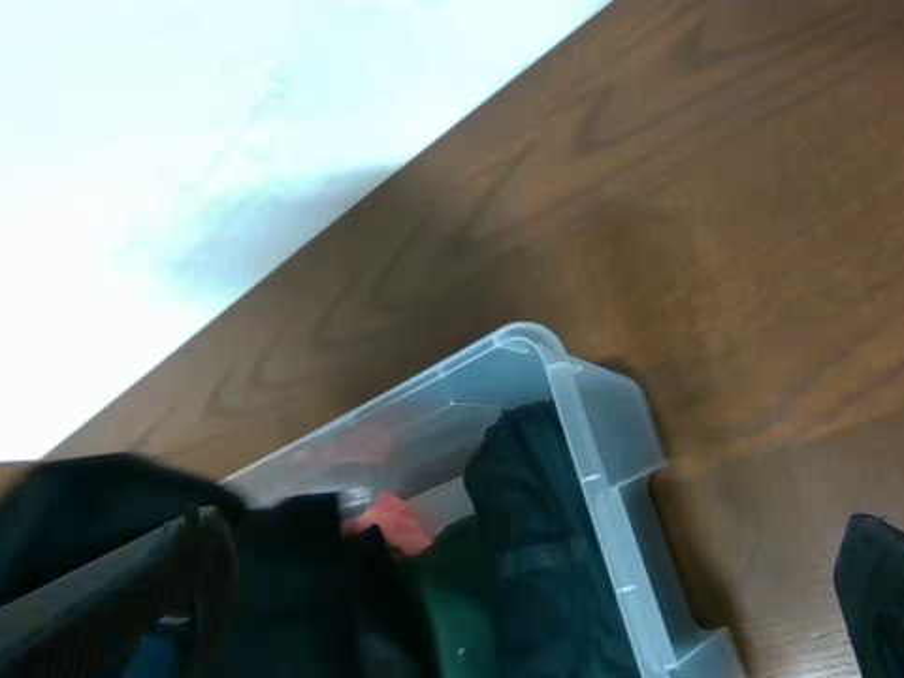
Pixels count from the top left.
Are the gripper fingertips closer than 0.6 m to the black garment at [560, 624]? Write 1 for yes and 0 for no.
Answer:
1
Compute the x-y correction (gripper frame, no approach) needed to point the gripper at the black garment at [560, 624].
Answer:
0.014 m to the right, 0.228 m down
